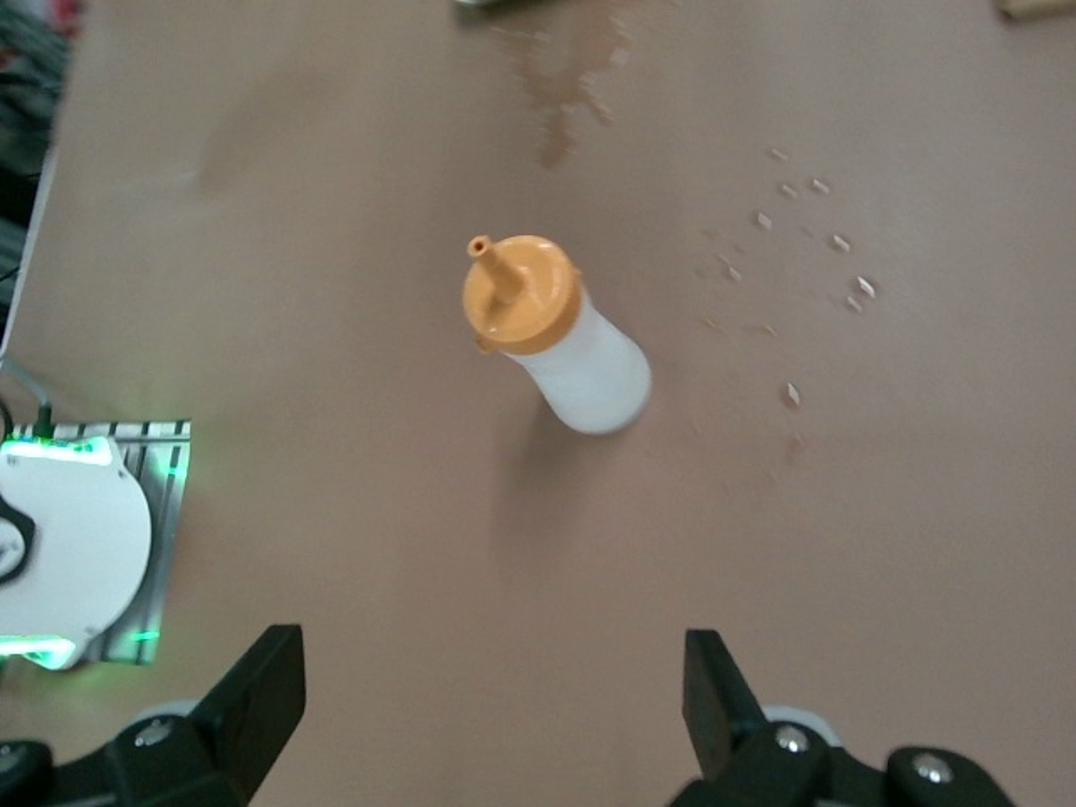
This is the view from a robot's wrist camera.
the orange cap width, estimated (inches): 2.2
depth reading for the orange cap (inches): 11.6
